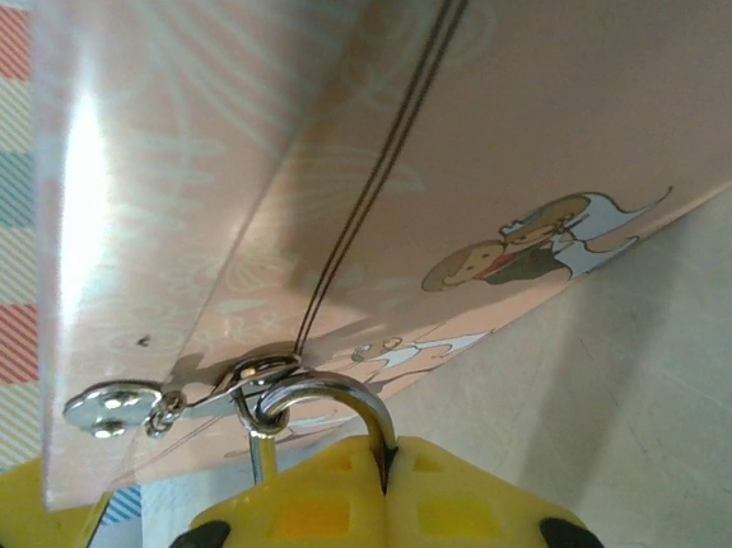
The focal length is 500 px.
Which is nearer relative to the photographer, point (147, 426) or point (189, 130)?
point (189, 130)

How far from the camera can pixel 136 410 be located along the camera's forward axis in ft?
0.289

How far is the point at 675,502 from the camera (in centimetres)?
8.1

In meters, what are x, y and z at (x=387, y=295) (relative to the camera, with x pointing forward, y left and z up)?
(0.078, -0.003, -0.003)

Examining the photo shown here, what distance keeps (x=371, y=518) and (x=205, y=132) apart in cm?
5.1

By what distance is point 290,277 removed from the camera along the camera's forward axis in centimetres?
6.5

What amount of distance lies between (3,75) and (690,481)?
0.739m

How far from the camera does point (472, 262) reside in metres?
0.076

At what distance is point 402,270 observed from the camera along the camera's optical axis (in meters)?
0.072

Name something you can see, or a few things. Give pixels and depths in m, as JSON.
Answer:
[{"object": "hasp", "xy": [190, 402], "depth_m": 0.096}]

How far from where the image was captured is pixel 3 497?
0.690 ft

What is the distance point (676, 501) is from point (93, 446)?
0.112 metres

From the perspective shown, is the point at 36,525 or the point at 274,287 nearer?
the point at 274,287

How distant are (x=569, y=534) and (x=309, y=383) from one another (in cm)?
4.4

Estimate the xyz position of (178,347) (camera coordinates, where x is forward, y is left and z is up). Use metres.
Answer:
(0.074, 0.027, -0.011)

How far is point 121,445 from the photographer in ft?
0.362

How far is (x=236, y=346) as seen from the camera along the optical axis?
0.079 m
